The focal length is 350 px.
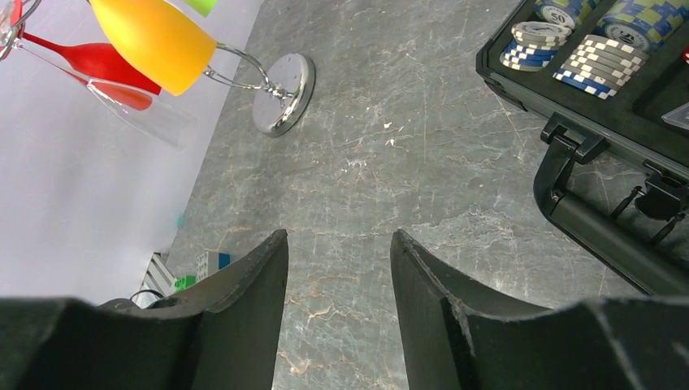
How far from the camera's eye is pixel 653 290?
0.201m

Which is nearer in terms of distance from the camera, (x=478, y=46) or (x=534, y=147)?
(x=534, y=147)

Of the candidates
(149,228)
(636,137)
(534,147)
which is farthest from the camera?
(149,228)

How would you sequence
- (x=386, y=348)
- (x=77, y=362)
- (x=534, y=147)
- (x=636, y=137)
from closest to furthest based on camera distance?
(x=77, y=362) → (x=636, y=137) → (x=534, y=147) → (x=386, y=348)

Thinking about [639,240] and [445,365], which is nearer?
[445,365]

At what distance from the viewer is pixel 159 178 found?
2.608ft

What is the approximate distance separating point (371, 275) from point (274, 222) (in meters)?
0.205

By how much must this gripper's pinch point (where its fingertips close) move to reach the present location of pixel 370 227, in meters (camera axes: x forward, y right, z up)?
(0.238, 0.032, -0.017)

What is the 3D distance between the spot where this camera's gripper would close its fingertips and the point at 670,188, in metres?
0.179

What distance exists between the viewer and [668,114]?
0.195m

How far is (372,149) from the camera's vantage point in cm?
41.8

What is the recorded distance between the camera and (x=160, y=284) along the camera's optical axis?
74.7 centimetres

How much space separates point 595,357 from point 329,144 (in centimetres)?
45.3

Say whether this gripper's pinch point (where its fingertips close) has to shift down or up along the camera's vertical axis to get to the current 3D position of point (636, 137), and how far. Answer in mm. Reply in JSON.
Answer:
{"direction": "up", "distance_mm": 50}

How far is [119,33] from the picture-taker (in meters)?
0.338

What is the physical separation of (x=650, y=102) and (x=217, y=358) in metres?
0.262

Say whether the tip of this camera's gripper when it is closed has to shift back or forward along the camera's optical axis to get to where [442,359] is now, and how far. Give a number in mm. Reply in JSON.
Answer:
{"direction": "back", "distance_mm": 77}

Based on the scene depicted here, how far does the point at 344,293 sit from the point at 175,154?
1.987 feet

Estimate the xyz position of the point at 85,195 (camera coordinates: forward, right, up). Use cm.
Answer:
(71.0, -52.4, 0.2)

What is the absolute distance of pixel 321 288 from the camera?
1.357ft

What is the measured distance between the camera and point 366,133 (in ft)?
1.422

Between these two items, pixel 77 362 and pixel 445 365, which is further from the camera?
pixel 445 365

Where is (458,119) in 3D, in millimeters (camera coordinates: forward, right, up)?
(346, 115, 76)

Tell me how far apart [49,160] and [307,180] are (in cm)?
53.9

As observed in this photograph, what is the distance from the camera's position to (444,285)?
0.280ft

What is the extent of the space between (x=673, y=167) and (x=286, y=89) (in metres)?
0.483

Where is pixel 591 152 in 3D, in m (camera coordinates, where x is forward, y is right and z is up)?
(0.220, 0.158, 0.028)
